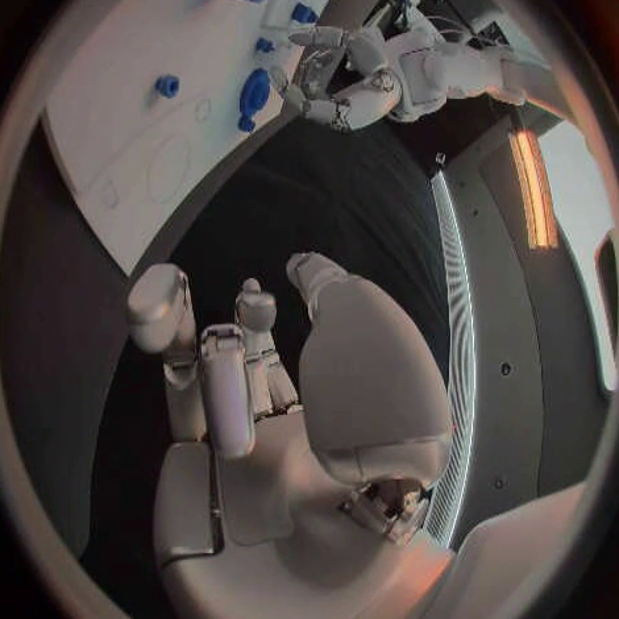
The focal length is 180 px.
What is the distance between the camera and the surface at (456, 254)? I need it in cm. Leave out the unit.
186.1
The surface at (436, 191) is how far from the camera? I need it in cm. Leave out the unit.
236.7
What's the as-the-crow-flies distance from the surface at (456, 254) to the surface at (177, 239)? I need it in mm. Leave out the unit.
2766
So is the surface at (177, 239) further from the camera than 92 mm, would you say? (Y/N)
Y
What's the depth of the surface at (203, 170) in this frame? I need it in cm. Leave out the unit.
18.9
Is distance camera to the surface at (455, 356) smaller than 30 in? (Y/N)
N
